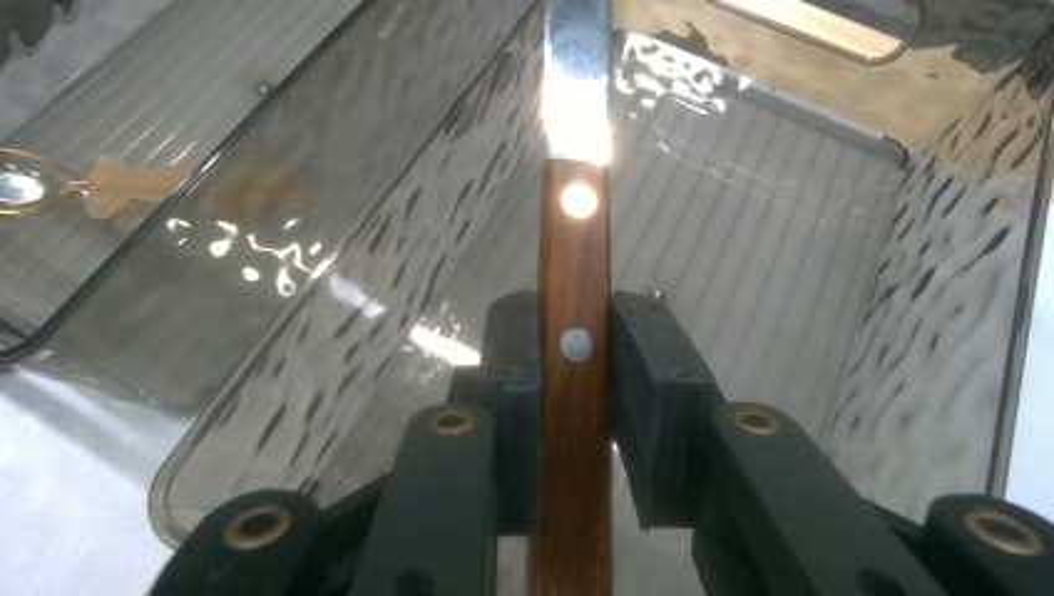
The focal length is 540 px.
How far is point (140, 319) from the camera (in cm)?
13.9
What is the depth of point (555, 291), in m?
0.086
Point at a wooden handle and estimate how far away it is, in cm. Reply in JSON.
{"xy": [572, 410], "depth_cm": 8.5}
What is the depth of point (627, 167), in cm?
23.3
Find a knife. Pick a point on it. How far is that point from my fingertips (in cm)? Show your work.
Where the fingertips would meet: at (568, 329), depth: about 11.2 cm
Knife: at (572, 234), depth: about 8.6 cm
Ahead = object depth - fingertip depth = 8.6 - 11.2 = -2.6 cm
Right of the fingertips: about -0.1 cm
Down from the fingertips: about -1.7 cm
Straight-line distance = sqrt(ahead^2 + right^2 + down^2) = sqrt((-2.6)^2 + (-0.1)^2 + (-1.7)^2) = 3.1 cm
